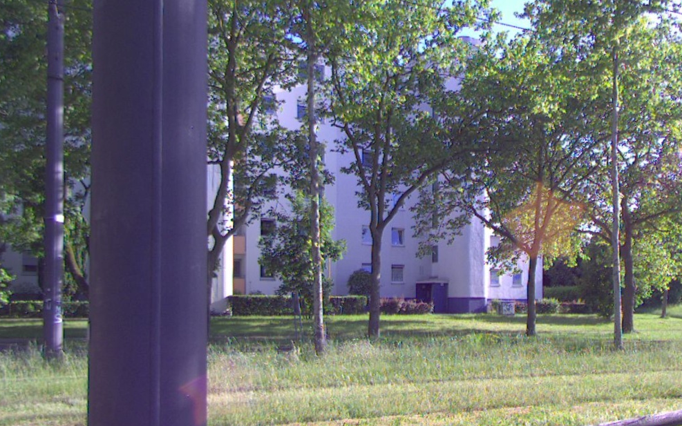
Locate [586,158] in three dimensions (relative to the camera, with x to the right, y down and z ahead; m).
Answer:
(11.04, -2.38, 30.03)

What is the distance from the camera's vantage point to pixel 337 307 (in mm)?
44138

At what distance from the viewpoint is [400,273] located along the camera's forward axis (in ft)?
174

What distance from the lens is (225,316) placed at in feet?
110

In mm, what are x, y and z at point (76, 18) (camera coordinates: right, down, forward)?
(-673, -472, 1910)

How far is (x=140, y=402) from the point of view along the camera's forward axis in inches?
339

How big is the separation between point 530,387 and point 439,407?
7.26ft

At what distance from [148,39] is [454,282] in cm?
5001

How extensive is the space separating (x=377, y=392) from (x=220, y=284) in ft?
111

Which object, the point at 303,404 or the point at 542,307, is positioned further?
the point at 542,307

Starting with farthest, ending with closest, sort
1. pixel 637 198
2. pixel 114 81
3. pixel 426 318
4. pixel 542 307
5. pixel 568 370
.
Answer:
pixel 542 307 > pixel 426 318 > pixel 637 198 > pixel 568 370 > pixel 114 81

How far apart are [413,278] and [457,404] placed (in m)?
45.2

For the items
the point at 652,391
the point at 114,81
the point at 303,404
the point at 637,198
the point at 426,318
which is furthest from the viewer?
the point at 426,318

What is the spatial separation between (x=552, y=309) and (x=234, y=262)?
2291 cm

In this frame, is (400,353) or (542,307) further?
(542,307)

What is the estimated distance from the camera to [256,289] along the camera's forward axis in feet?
138

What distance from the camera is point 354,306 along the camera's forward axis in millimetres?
45038

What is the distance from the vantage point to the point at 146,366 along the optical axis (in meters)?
10.9

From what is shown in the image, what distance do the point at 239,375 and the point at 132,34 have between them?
9745 millimetres

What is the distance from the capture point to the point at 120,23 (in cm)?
194

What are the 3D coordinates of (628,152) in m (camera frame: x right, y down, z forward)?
(16.17, -3.32, 37.30)

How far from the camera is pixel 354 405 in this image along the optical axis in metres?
8.15

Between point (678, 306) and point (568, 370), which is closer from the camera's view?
point (568, 370)
